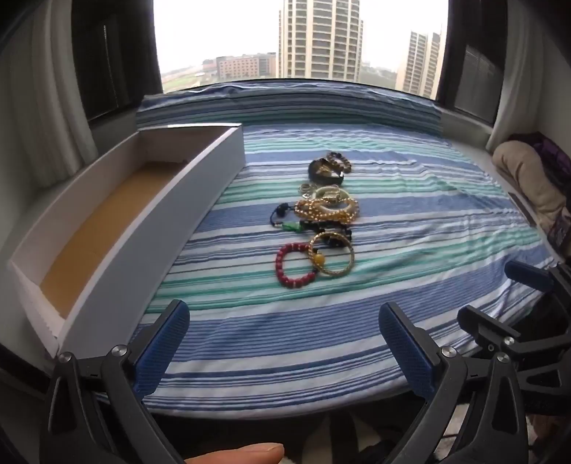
Find the real distance, not the image one, between the spot at pixel x=377, y=276 and the spot at pixel x=244, y=279. Use inches. Roughly is fine. Answer: Best guess: 7 inches.
If you stretched a string from the spot at pixel x=386, y=209 straight to the spot at pixel x=436, y=109, how long would it be, in inches? Roughly is fine. Answer: Approximately 29 inches.
Where along the depth axis is the spot at pixel x=137, y=361, counting from the camera, in inches? Roughly is fine. Answer: Estimated at 2 inches.
Please estimate how far the spot at pixel x=437, y=357 lies from the spot at pixel x=137, y=361. Use inches. Roughly is fine. Answer: I get 4 inches.
Need depth of the spot at pixel x=402, y=171 from the camera. Use inches. Roughly is fine. Answer: 20 inches, roughly.
I'd like the distance from the camera to the spot at pixel x=377, y=276. Use inches. Roughly is fine. Answer: Depth: 12 inches.
Identify the one closer to the camera: the spot at pixel x=437, y=357 or the spot at pixel x=244, y=279. Answer: Going with the spot at pixel x=437, y=357.
What distance is the spot at pixel x=386, y=209 from the camera at, in inches? Roughly is fine. Answer: The depth is 16 inches.
